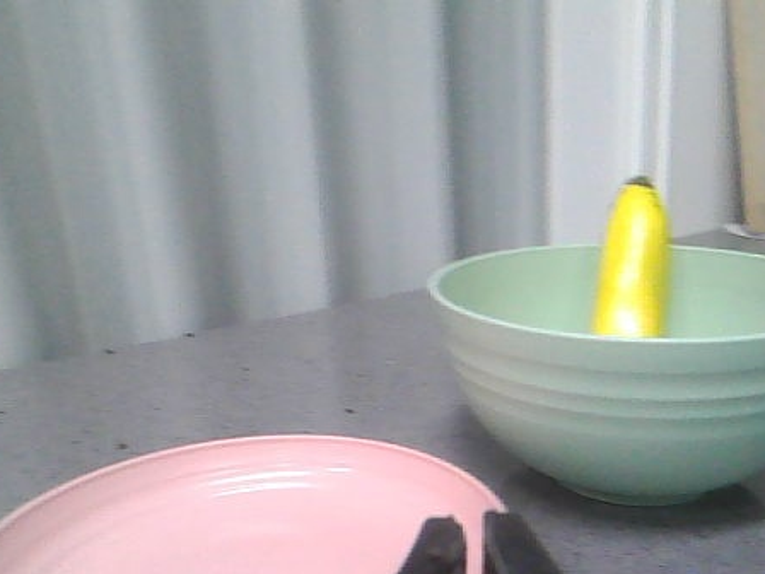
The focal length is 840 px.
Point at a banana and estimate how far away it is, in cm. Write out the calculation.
Location: (632, 282)
Opposite edges: (602, 254), (668, 258)
Apparent size = √((668 - 602)² + (258 - 254)²) = 66 px
Real size ≈ 3.9 cm
Distance from the camera = focal length × real size / apparent size = 840 × 3.9 / 66 = 49.6 cm
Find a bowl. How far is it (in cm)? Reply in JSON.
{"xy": [666, 419], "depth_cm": 32.2}
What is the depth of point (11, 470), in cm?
44.0
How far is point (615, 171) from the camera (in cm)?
92.1
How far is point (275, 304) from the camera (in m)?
0.759
